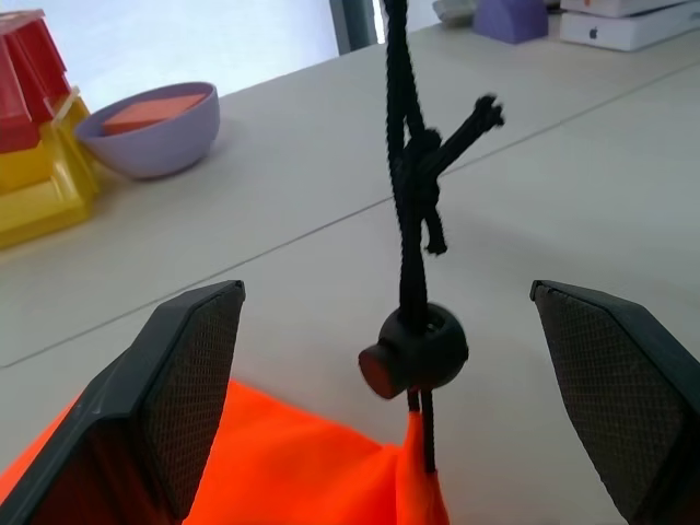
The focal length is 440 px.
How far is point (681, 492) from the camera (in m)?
0.061
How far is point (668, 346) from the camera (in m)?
0.066
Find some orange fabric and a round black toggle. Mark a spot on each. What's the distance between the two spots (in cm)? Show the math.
Orange fabric: at (286, 465), depth ≈ 15.1 cm
Round black toggle: at (407, 360), depth ≈ 10.2 cm
Offset in the image plane ≈ 6.0 cm
Depth offset = 15.1 - 10.2 = 4.9 cm
Total distance = sqrt(offset in the image plane^2 + depth offset^2) = sqrt(6.0^2 + 4.9^2) = 7.7 cm
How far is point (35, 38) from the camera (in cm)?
37.8
